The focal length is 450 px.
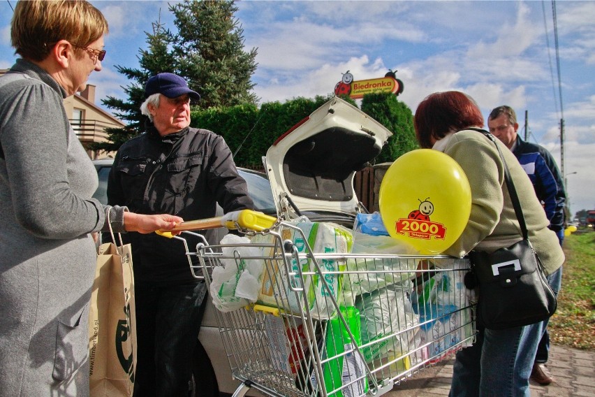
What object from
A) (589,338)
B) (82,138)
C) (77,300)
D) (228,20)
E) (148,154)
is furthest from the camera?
(82,138)

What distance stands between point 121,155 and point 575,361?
466cm

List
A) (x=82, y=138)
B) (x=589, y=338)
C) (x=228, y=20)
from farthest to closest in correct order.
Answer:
(x=82, y=138)
(x=228, y=20)
(x=589, y=338)

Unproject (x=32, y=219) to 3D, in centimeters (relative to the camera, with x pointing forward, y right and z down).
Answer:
(139, -83, 6)

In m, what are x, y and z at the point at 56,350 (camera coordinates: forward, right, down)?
(1.54, -0.83, 0.53)

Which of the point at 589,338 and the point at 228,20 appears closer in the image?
the point at 589,338

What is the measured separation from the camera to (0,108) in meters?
1.42

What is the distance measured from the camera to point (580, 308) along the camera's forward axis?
21.5ft

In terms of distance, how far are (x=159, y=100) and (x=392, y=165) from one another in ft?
4.70

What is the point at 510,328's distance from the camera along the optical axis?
2.00 meters

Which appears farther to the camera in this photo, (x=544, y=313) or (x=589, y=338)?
(x=589, y=338)

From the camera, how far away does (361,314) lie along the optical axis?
1797 millimetres

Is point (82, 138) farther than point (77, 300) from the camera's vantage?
Yes

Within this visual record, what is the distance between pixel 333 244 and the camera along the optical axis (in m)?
1.64

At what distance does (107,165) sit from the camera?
13.1ft

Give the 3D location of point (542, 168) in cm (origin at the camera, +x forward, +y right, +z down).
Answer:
(422, 231, -28)

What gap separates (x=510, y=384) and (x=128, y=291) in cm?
177

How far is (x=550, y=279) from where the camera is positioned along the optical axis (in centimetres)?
247

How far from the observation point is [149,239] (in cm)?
253

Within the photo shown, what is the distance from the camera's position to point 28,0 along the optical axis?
1587mm

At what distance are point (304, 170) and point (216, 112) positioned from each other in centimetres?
967

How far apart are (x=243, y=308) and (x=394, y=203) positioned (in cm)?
82

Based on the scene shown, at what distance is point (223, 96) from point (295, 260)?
658 inches
